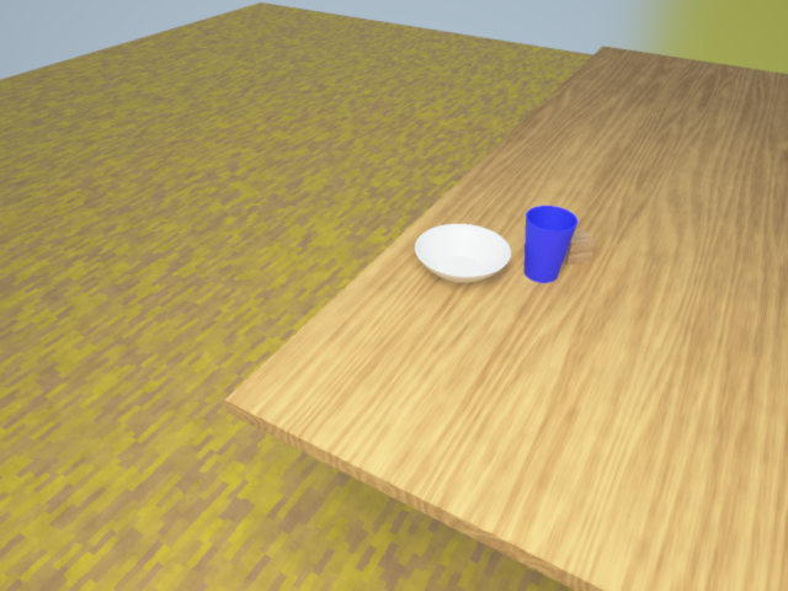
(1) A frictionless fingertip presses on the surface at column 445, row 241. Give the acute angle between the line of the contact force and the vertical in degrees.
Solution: 44°
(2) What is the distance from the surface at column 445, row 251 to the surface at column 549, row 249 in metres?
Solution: 0.19 m
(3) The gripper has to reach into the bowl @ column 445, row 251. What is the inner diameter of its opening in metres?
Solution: 0.16 m
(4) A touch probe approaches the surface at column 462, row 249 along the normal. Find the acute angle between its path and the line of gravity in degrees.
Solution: 39°
